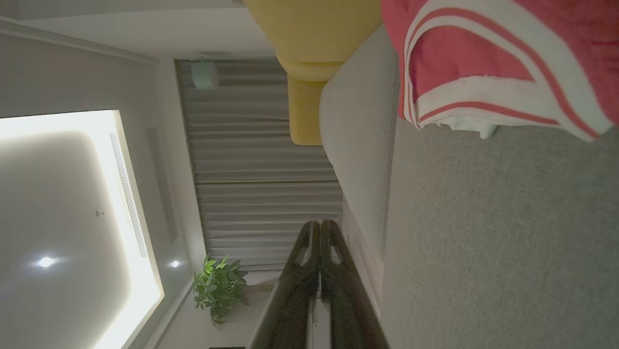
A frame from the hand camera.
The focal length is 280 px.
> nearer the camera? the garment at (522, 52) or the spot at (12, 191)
garment at (522, 52)
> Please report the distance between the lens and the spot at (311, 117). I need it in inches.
109.5
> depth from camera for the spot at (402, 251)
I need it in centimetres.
33.4
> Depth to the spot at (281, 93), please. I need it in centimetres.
360.1
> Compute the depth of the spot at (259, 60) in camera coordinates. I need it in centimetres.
351.2
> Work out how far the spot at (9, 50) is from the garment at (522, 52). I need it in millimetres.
2711
